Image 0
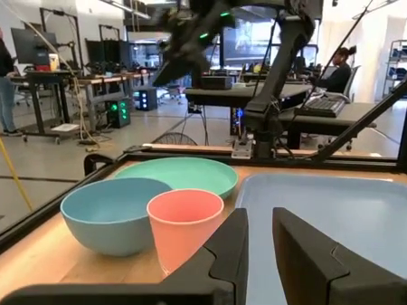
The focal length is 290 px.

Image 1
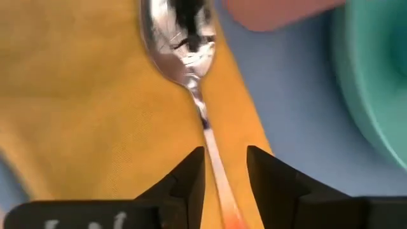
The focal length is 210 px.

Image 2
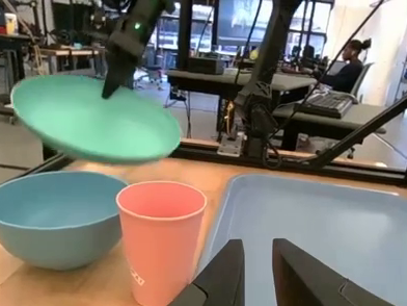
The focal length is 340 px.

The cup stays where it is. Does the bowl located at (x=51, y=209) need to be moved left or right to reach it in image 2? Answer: Right
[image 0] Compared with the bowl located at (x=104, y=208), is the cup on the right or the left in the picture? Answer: Right
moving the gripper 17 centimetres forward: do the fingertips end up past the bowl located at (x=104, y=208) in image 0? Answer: No
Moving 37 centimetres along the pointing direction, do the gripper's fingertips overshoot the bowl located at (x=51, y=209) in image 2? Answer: Yes
